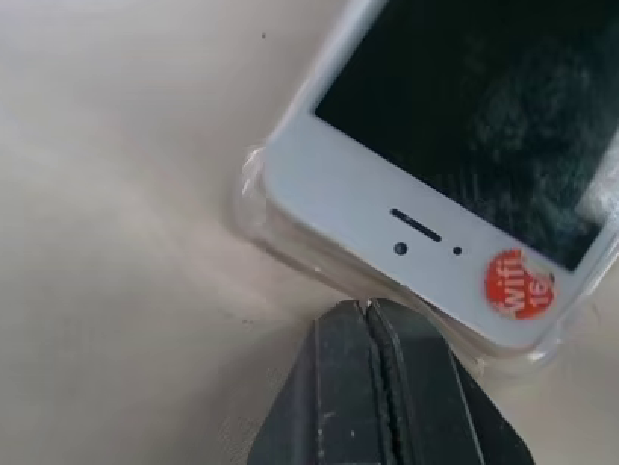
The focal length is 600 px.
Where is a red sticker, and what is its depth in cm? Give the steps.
Pixel: (518, 287)
Edges: (489, 265), (546, 308)
Size in the image = √((546 - 489)² + (308 - 265)²) = 71 px
True size ≈ 1.2 cm
Depth = focal length × true size / size in the image = 600 × 1.2 / 71 = 10.1 cm
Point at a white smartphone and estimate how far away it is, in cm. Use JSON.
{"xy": [504, 94], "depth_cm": 10.2}
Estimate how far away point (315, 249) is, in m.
0.103
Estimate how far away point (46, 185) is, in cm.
10.4
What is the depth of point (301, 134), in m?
0.103
